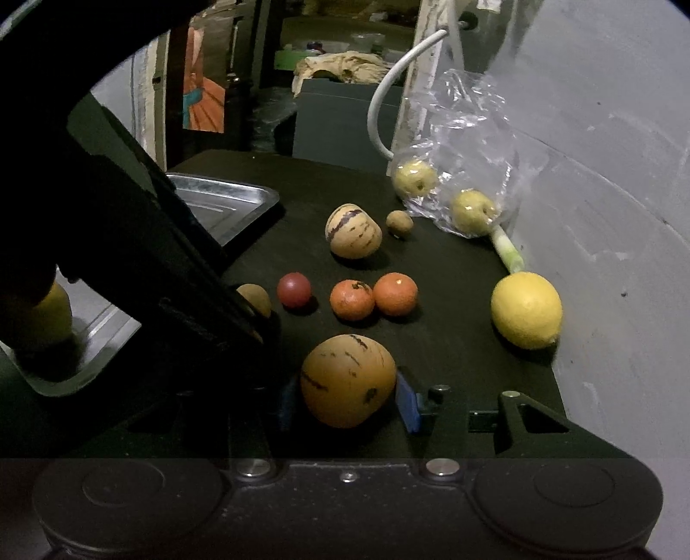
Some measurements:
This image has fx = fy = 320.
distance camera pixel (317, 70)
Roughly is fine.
roughly 115 cm
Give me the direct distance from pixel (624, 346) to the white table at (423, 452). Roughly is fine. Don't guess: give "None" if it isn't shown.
None
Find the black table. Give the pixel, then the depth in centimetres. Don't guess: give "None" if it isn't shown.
(453, 276), 29 cm
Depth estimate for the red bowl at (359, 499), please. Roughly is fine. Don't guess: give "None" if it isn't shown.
None
